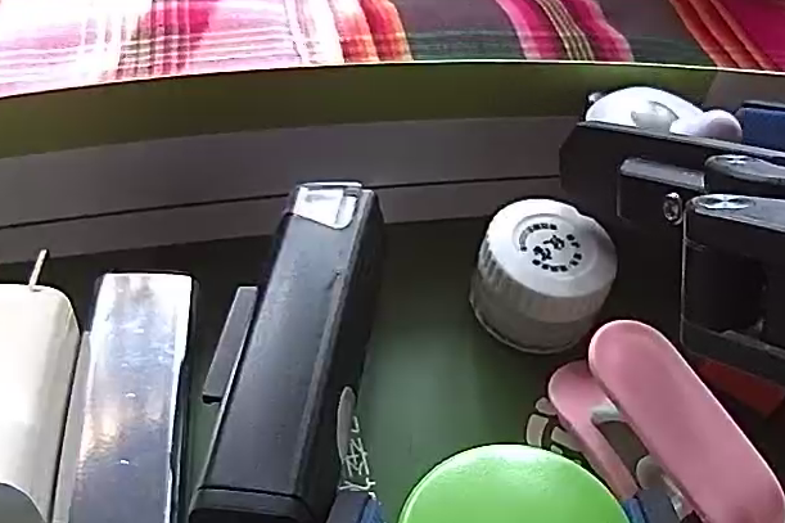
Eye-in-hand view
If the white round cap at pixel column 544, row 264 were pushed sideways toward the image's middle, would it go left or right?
Left.
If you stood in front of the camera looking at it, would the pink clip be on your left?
Yes.
